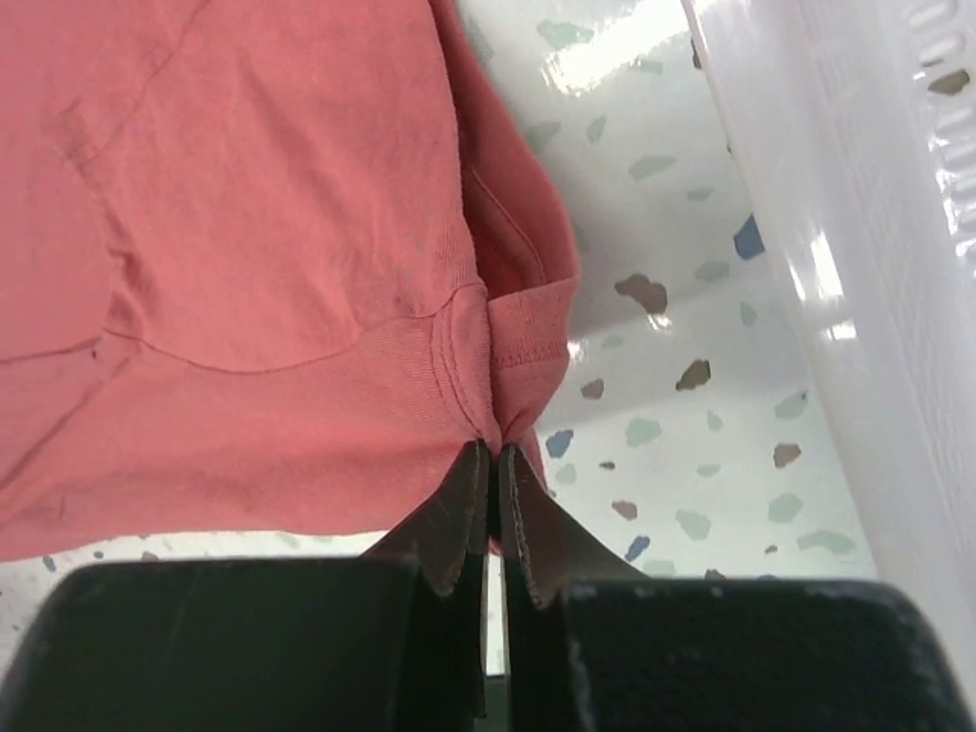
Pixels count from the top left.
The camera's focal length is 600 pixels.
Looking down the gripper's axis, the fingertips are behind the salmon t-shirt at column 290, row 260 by 10.7 cm.
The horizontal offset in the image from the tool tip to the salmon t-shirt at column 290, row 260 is 8.3 cm left.
